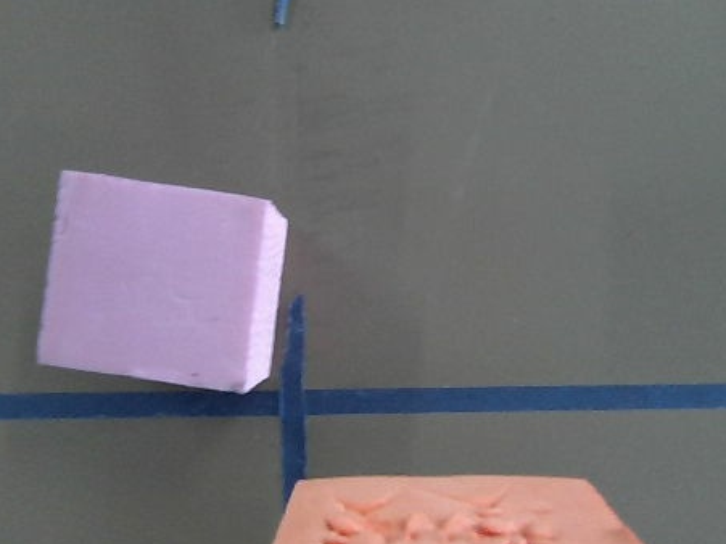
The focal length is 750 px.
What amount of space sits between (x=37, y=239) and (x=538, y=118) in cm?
19.6

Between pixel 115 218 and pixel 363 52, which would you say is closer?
pixel 115 218

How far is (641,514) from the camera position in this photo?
0.929 feet

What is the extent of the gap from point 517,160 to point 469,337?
0.234 feet

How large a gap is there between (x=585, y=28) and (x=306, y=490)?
0.216 m

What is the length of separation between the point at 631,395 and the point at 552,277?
5.5 cm

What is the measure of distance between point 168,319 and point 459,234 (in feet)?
0.385

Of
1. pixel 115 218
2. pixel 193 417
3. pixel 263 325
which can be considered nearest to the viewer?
pixel 115 218

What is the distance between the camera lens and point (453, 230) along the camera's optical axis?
0.288 metres

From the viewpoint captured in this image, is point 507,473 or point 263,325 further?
point 507,473

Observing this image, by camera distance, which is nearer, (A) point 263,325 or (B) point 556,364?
(A) point 263,325

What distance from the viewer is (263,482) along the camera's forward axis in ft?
0.929

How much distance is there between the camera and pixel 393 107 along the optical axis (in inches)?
11.40

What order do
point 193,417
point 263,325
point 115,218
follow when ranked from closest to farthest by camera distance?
point 115,218 < point 263,325 < point 193,417

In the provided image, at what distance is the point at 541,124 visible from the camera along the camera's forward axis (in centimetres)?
29.0

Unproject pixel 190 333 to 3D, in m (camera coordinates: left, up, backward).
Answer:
(0.052, -0.019, -0.226)

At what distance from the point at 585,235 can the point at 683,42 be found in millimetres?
87

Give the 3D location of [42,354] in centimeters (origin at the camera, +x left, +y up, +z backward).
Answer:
(9.5, -2.5, -22.6)

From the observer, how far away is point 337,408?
28.5 cm

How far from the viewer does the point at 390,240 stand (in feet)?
0.944

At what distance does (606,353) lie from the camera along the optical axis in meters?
0.286

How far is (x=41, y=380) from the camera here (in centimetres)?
28.4

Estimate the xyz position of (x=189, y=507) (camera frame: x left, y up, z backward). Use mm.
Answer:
(65, -89, -282)
